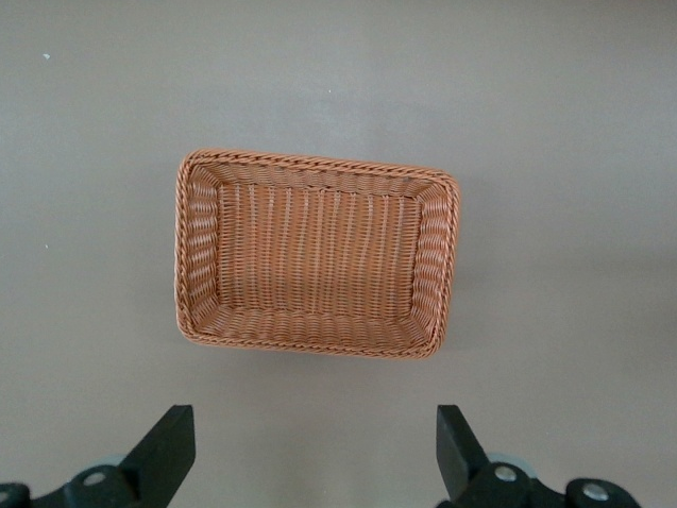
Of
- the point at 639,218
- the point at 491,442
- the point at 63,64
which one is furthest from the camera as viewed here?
the point at 491,442

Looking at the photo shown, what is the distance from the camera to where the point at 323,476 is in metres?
0.618

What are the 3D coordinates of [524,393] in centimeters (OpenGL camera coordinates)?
(27.8, -20.9, -60.7)

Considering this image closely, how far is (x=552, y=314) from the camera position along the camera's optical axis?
589 millimetres

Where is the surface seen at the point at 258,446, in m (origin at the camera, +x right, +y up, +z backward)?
(-0.119, -0.287, -0.608)

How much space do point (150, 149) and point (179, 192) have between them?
9.8 cm

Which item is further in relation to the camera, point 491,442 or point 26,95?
point 491,442

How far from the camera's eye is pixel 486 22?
0.529 m

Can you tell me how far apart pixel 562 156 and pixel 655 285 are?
0.237m

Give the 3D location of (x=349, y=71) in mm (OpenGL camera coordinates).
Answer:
(14, 236, -534)

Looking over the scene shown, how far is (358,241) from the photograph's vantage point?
22.26 inches

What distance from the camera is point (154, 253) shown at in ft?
1.848

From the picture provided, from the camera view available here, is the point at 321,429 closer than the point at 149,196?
No

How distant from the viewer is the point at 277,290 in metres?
0.574

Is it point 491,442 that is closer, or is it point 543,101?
point 543,101

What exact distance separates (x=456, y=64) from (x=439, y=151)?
0.113 meters

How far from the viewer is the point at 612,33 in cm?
53.4

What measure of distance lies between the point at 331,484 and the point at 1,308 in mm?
534

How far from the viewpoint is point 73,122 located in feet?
1.757

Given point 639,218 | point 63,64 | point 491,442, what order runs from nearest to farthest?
point 63,64 < point 639,218 < point 491,442

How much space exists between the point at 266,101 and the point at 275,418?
1.459ft

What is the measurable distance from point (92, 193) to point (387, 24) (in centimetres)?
44.5

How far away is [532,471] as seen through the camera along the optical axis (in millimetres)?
626
